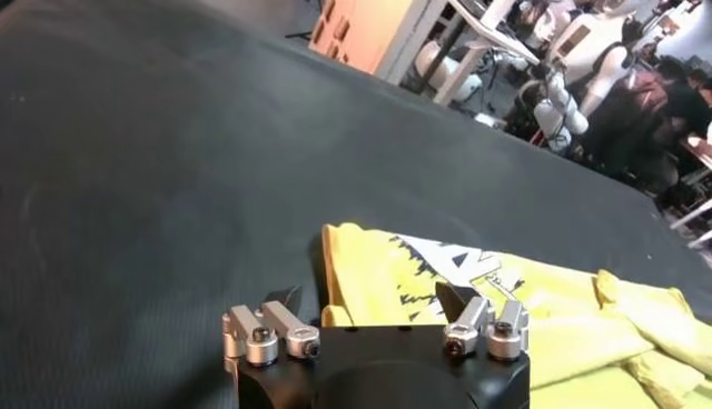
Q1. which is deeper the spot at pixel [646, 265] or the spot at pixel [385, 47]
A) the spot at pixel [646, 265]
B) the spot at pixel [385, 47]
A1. B

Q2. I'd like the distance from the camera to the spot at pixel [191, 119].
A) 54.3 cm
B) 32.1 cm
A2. B

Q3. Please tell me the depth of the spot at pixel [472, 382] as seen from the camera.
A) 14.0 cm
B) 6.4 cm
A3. A

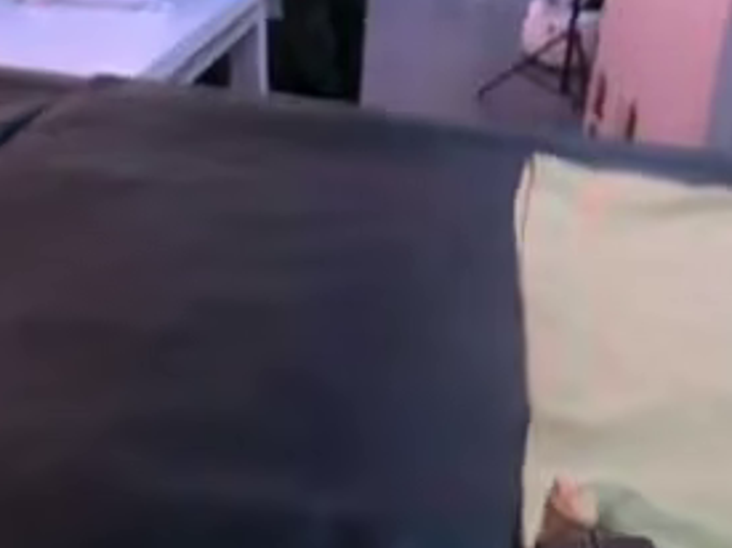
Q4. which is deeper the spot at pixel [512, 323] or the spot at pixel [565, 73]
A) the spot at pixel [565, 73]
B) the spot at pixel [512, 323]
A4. A

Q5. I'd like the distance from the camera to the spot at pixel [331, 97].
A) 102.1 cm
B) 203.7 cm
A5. B

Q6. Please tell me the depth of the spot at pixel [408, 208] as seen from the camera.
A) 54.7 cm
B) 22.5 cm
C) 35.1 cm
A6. A

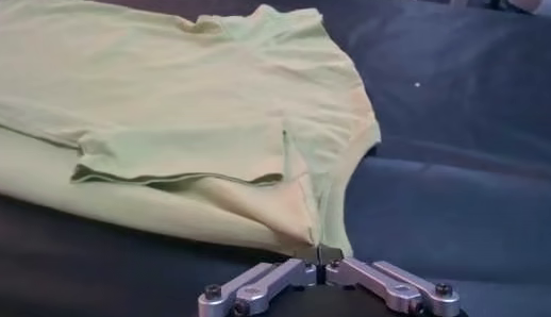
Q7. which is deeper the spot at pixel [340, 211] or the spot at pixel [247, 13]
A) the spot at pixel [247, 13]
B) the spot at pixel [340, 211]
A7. A

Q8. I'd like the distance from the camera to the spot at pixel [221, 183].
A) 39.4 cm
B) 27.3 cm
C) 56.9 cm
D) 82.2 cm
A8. B

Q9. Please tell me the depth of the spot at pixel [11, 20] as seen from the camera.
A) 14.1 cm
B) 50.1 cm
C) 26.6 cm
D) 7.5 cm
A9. B

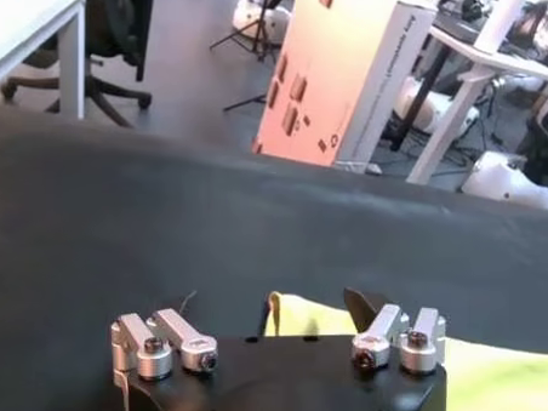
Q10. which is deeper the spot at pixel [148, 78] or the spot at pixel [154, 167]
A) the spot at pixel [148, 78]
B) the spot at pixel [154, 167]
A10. A

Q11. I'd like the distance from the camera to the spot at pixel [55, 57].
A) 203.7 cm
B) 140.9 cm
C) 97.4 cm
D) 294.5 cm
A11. B

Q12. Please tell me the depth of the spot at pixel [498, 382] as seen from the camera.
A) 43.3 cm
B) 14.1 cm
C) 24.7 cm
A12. C

